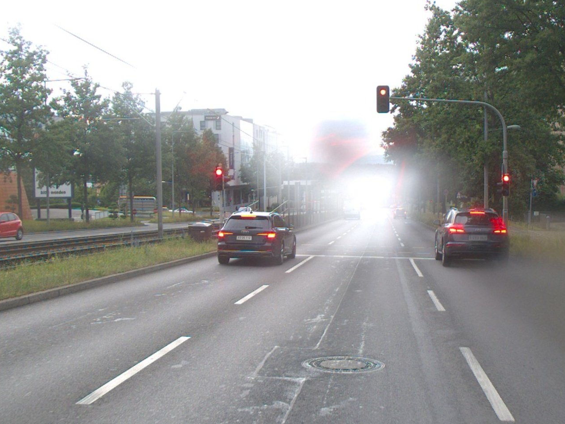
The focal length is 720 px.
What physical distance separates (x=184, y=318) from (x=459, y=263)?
13.1 meters

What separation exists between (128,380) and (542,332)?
558cm

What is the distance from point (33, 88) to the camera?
51.3 metres

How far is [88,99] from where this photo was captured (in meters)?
64.6

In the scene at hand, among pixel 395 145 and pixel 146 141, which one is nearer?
pixel 395 145

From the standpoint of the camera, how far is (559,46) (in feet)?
66.9

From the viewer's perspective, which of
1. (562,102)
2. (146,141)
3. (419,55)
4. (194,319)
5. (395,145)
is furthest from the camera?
(146,141)

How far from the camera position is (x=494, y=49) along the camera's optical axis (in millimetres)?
24322

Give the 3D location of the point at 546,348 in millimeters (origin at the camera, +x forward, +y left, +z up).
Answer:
(8182, -3054, -1506)

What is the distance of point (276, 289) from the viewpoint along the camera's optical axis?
13.7 meters

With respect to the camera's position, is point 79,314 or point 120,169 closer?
point 79,314

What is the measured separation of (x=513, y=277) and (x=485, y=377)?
1101 cm

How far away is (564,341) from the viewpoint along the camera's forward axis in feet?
28.1

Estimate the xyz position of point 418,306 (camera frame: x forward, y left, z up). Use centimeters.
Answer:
(1156, -220, -146)

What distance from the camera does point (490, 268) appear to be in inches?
770

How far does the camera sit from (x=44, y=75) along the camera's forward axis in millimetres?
54001

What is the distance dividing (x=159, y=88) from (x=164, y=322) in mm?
29493

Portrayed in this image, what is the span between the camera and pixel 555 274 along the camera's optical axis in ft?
56.8

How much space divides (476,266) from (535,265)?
158 cm

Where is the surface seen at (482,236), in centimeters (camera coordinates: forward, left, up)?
(1989, -560, -66)

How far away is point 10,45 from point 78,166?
12.3 m

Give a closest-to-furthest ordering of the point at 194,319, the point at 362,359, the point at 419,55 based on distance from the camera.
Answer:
the point at 362,359
the point at 194,319
the point at 419,55

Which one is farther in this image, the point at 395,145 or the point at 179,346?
the point at 395,145
